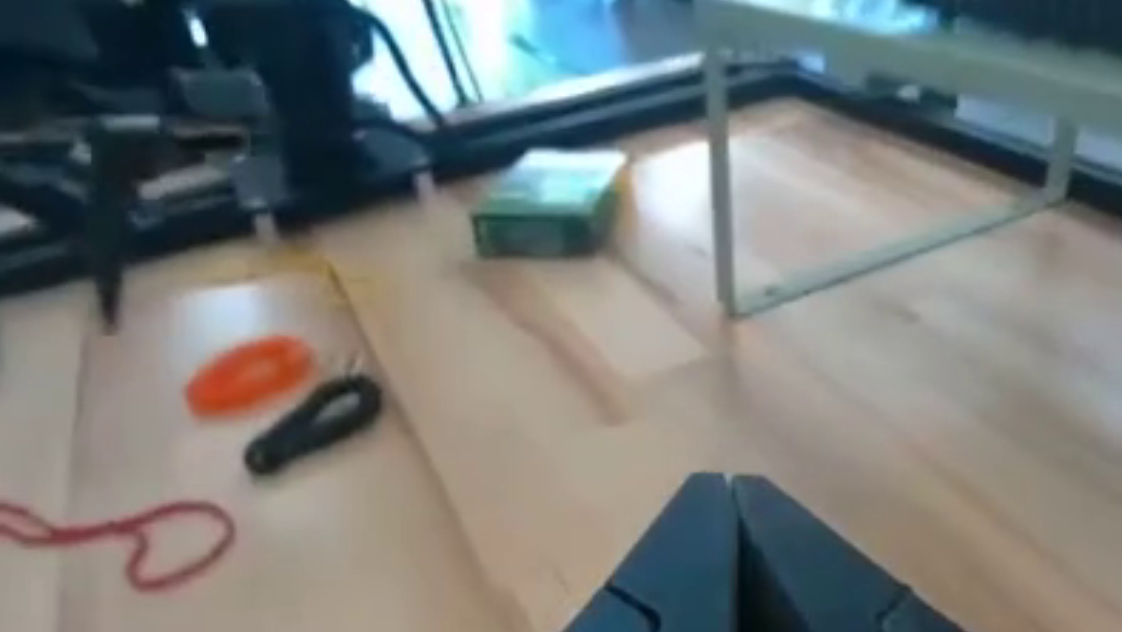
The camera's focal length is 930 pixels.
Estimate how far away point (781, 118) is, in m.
0.711
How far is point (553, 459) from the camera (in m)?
0.371
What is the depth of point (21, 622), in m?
0.320
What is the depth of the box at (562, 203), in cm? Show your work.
True size ≈ 8.0 cm
Edges: (479, 203), (616, 203)
Size in the image = 616 - 479 = 137 px
Depth = focal length · true size / size in the image = 930 · 8.0 / 137 = 54.3 cm
